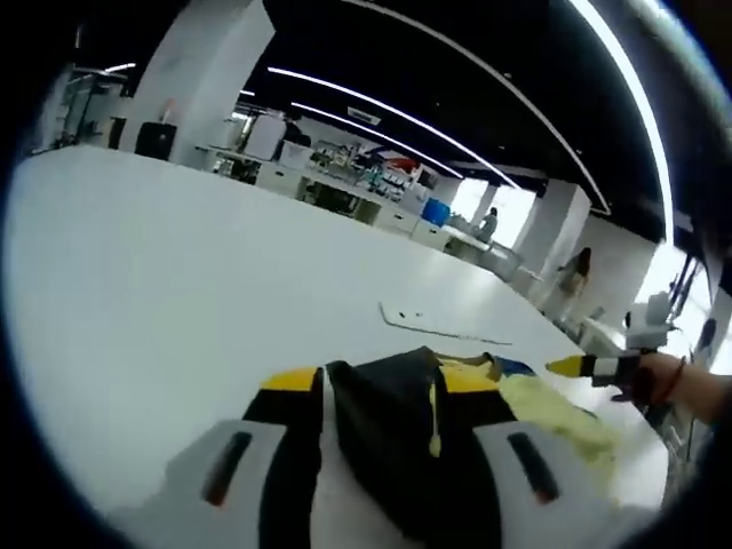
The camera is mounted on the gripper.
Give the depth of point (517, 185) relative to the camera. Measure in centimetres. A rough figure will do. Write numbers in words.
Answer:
Five hundred centimetres.
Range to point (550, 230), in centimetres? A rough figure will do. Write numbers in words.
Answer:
Three hundred sixty-one centimetres.
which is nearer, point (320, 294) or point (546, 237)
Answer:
Point (320, 294).
